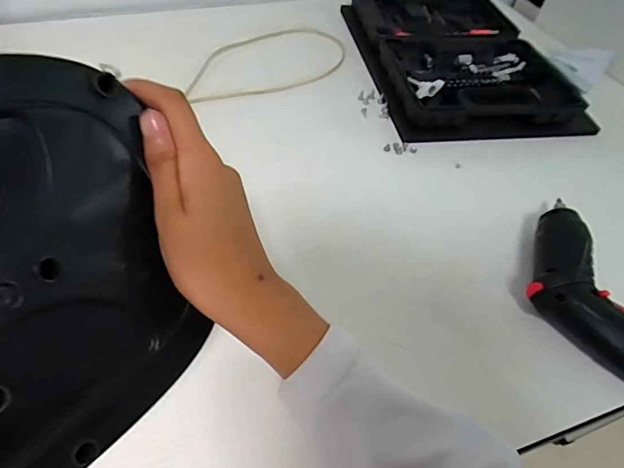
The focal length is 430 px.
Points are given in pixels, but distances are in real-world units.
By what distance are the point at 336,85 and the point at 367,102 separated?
0.154 feet

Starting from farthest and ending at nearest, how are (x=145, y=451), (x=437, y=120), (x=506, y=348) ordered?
(x=437, y=120) > (x=506, y=348) > (x=145, y=451)

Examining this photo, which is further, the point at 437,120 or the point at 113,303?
the point at 437,120

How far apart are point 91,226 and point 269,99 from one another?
374 millimetres

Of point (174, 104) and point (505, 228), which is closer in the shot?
point (174, 104)

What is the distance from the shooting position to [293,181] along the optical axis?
438mm

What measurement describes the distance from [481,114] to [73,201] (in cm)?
43.4

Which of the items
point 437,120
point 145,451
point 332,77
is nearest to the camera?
point 145,451

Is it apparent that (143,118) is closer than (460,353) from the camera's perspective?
Yes

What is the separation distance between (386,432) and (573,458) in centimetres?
142.3

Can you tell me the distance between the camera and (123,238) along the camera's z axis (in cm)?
21.8

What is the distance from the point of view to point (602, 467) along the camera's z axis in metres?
1.259

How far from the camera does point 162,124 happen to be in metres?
0.221

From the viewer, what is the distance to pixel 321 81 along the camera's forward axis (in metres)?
0.565

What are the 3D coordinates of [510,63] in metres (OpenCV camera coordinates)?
(0.266, -0.228, 0.598)

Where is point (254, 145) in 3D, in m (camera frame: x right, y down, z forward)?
(-0.063, -0.095, 0.464)

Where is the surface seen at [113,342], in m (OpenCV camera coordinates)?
(-0.101, 0.055, 0.214)

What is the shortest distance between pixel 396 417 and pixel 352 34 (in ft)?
1.912

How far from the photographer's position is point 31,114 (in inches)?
7.34

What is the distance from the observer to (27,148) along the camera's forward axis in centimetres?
18.6

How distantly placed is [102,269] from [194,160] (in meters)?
0.071

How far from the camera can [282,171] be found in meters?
0.444

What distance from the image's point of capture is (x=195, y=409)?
292 mm
